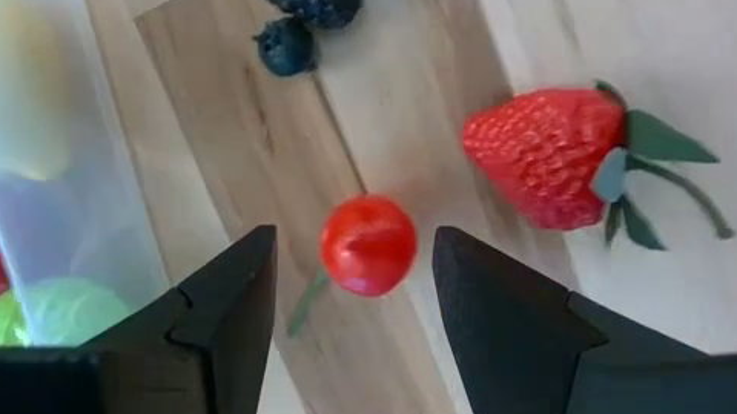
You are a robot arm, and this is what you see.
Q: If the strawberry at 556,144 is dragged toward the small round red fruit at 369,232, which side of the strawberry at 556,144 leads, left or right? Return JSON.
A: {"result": "left"}
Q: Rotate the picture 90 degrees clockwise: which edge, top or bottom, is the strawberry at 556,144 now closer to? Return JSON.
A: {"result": "bottom"}
